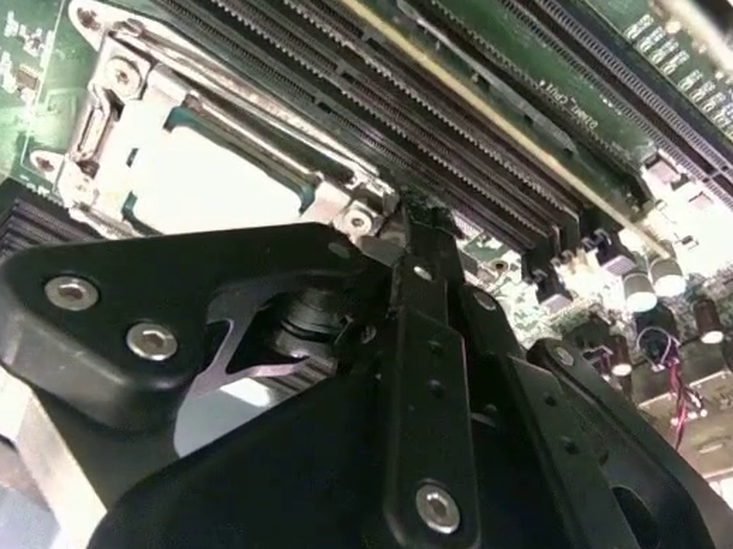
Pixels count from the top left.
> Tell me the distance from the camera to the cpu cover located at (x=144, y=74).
I'd estimate 13.4 centimeters.
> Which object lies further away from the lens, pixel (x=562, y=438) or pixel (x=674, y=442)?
Pixel (x=674, y=442) sits farther back.
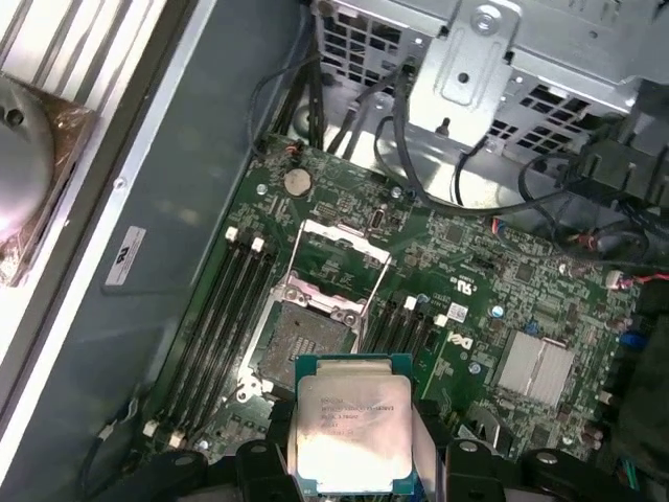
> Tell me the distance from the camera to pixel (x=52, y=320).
I'd estimate 15.9 centimeters.
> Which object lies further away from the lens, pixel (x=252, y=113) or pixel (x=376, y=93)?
Pixel (x=376, y=93) sits farther back.
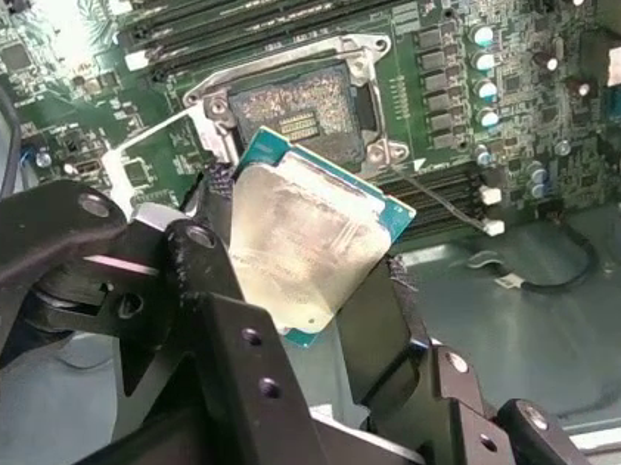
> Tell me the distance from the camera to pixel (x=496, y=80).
I'd estimate 29.7 centimeters.
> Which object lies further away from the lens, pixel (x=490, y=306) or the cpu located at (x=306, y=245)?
Pixel (x=490, y=306) sits farther back.
